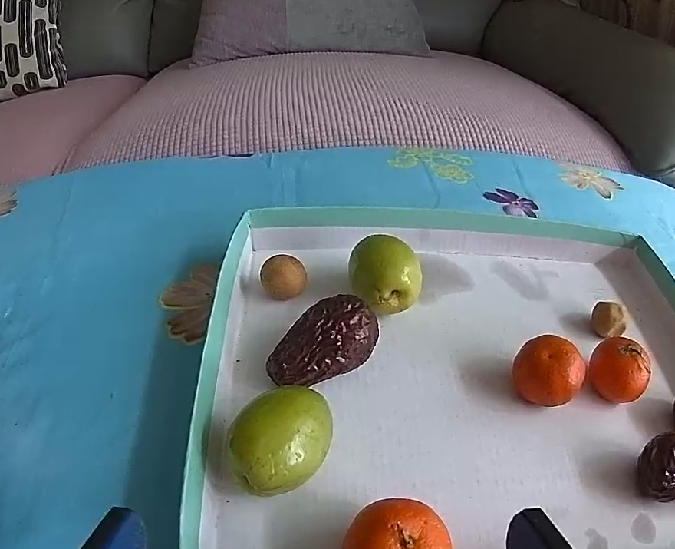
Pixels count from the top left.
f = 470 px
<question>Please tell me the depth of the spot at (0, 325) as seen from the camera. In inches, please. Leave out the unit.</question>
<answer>10</answer>
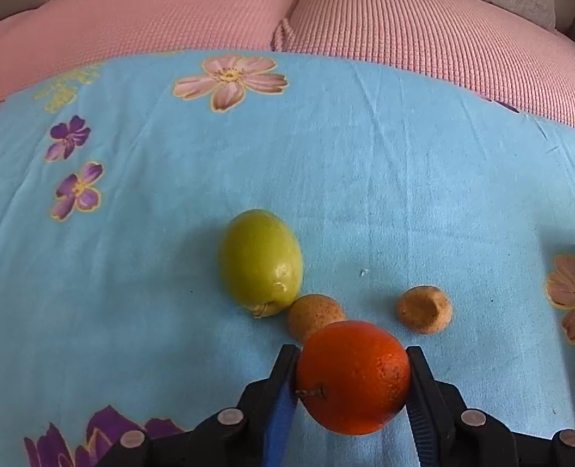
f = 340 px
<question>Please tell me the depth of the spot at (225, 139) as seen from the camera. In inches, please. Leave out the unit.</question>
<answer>8</answer>
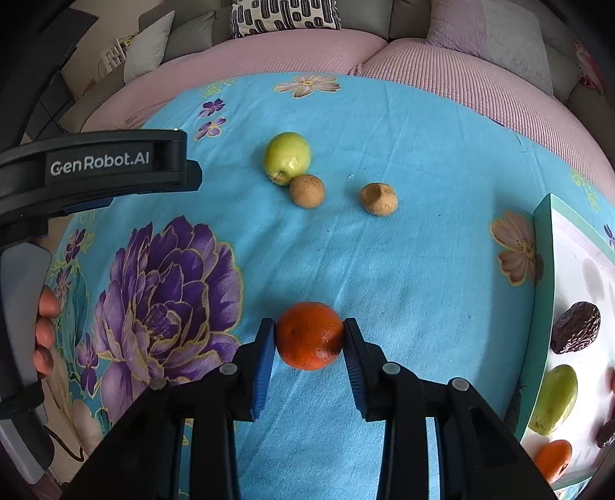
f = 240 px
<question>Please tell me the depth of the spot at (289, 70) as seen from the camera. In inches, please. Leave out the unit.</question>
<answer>13</answer>
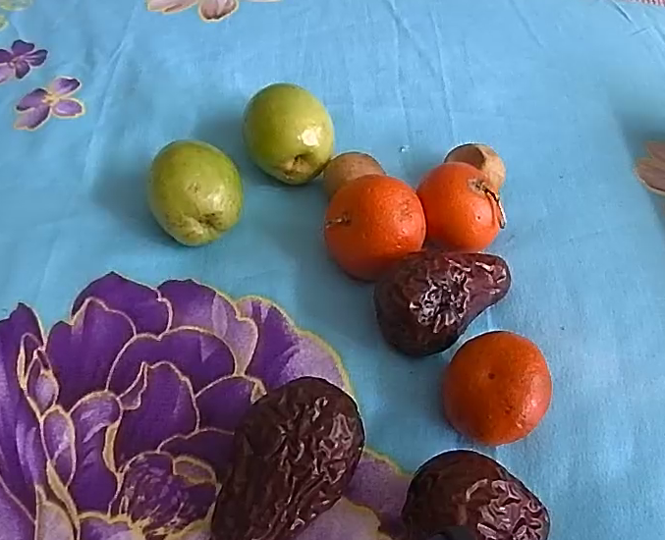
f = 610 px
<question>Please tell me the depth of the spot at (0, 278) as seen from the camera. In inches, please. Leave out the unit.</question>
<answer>9</answer>
